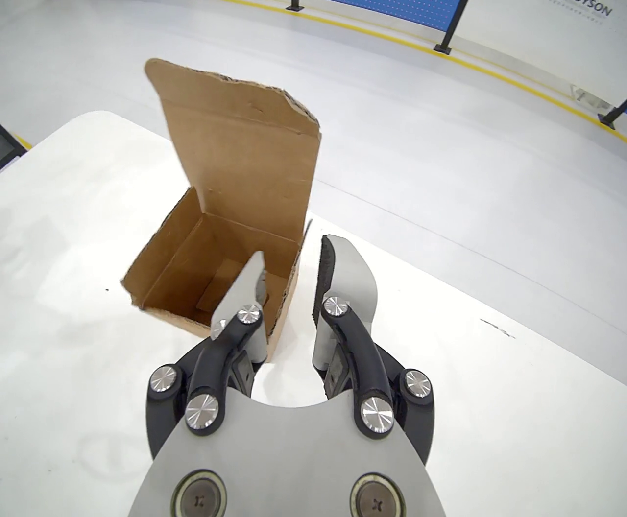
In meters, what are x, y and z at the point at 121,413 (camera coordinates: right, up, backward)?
(-0.143, -0.134, -0.186)

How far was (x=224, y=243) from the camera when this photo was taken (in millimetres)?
188

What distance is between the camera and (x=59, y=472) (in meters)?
0.164

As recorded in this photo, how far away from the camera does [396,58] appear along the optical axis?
5.377 feet

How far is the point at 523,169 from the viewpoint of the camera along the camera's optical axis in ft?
4.050

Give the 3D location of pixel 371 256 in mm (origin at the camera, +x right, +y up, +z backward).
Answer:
(77, -6, -248)

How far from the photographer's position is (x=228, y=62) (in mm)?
1530

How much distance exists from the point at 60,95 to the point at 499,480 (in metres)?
2.377

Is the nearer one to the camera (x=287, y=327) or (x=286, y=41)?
(x=287, y=327)

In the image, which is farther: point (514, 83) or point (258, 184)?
point (514, 83)

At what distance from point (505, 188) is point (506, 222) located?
22.5 centimetres

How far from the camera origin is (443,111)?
1413 mm

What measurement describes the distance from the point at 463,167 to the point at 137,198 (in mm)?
1501

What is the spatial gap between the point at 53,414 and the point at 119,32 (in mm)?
2752

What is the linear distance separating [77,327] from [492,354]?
39.0 cm

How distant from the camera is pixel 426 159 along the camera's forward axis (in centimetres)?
123.8

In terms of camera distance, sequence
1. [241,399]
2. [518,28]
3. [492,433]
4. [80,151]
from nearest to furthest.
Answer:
[241,399], [492,433], [80,151], [518,28]

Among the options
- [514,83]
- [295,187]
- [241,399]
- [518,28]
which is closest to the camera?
[241,399]

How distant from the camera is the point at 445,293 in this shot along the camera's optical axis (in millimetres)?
229

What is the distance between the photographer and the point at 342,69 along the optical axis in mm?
1565

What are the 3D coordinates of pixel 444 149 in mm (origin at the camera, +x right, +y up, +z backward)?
(837, 577, -1275)

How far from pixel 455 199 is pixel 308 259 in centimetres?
122.0

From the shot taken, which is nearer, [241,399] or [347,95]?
[241,399]
